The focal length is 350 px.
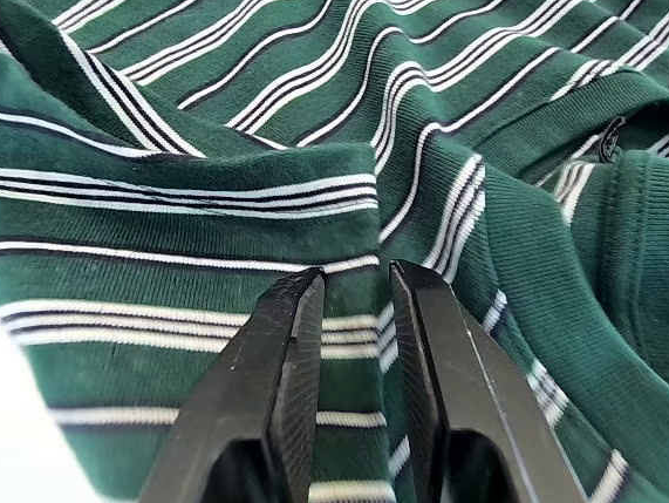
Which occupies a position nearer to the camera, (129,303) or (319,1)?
(129,303)

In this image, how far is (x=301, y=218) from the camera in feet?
0.35

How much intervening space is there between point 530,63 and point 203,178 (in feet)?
0.41

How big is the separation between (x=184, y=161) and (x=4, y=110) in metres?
0.06

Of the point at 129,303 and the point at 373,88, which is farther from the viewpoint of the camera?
the point at 373,88

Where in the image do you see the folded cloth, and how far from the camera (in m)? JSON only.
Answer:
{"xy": [178, 253], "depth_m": 0.105}

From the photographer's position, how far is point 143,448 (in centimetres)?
8.4

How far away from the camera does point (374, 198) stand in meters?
0.11

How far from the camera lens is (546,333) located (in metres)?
0.09

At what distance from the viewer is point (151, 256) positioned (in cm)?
10.4

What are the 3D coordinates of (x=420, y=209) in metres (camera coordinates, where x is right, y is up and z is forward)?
(0.026, 0.013, 0.110)

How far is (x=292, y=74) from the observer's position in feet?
0.49

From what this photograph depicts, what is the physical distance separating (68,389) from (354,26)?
0.545 ft

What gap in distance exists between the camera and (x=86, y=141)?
108 mm

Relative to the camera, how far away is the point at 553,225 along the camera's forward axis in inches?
3.80

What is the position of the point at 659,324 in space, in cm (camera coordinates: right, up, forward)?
(8.9, -2.0, 9.7)

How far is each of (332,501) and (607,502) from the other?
2.37 inches
